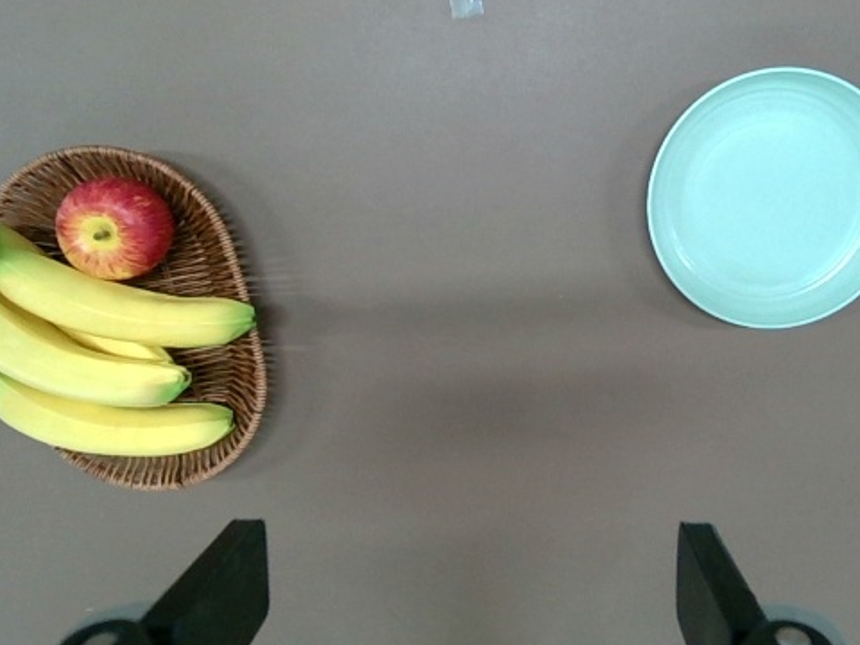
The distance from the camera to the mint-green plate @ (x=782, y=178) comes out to 53.2 centimeters.
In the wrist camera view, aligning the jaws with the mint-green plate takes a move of 21.3 centimeters right and 10.4 centimeters up.
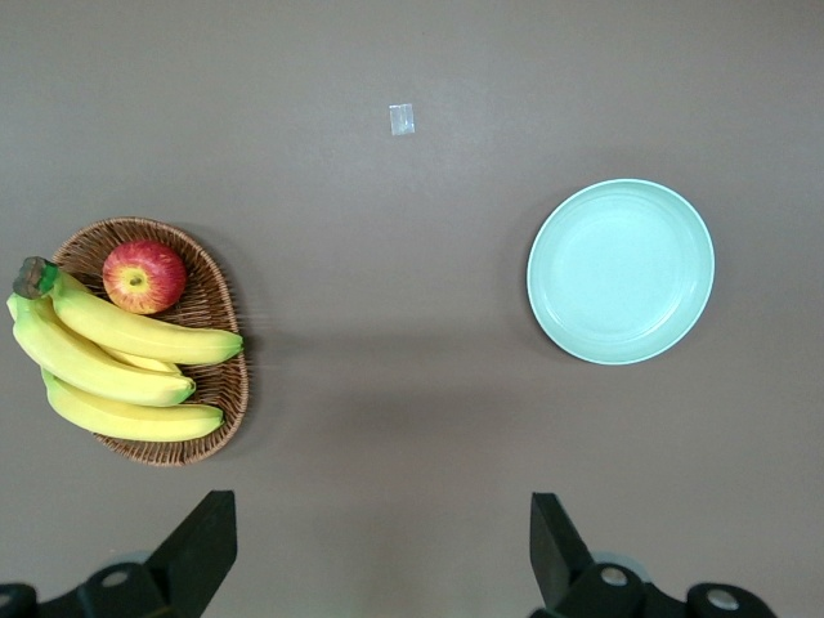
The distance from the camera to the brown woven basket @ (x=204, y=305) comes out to 54.1 centimeters.
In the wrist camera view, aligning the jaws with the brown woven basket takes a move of 22.1 centimeters left and 3.9 centimeters up.
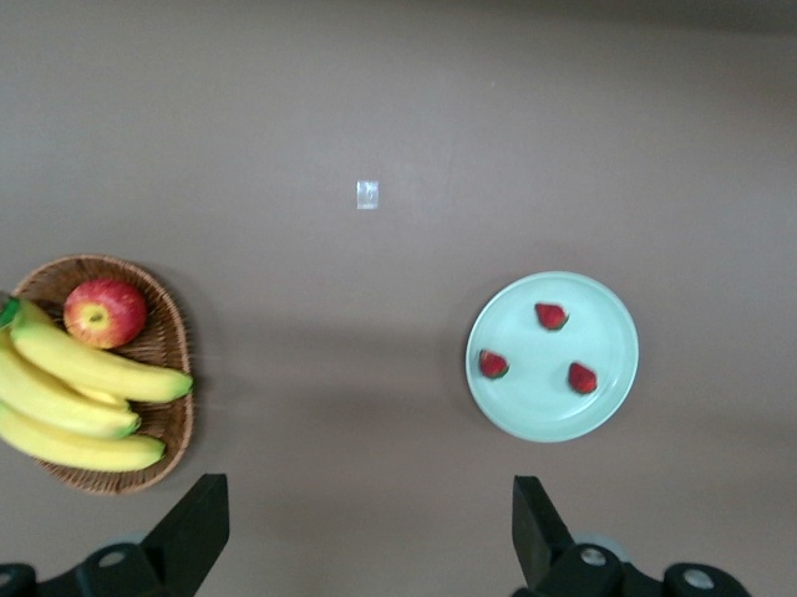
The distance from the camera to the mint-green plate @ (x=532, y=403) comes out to 56.9 centimeters.
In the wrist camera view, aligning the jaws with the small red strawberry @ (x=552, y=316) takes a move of 17.6 centimeters right and 1.6 centimeters up.
